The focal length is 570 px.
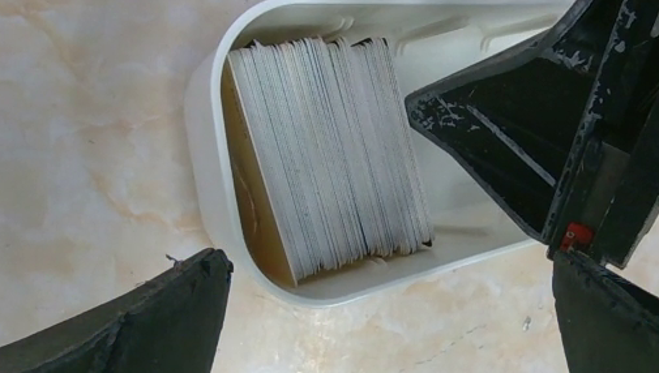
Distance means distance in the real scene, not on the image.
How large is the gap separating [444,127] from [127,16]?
0.14 m

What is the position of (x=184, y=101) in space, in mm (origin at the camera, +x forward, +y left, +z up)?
(247, 61, 36)

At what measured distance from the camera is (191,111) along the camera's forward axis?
0.747 ft

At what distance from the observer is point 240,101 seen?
0.20 m

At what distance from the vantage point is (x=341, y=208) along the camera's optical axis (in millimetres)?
215

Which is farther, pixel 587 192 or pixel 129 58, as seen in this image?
pixel 129 58

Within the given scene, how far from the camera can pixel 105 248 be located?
0.778 ft

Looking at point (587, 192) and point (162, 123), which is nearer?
point (587, 192)

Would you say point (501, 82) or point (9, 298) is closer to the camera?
point (501, 82)

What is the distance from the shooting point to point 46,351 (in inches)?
3.38

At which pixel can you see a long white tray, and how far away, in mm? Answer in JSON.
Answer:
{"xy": [213, 99], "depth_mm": 188}

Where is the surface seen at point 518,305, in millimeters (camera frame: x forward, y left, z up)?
(322, -112, -70)

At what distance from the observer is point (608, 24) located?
141mm

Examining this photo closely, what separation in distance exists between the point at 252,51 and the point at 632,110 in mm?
125

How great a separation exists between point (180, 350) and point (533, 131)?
0.415 feet

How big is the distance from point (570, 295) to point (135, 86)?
0.618ft

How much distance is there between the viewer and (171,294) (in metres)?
0.12

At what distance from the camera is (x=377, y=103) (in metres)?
0.22
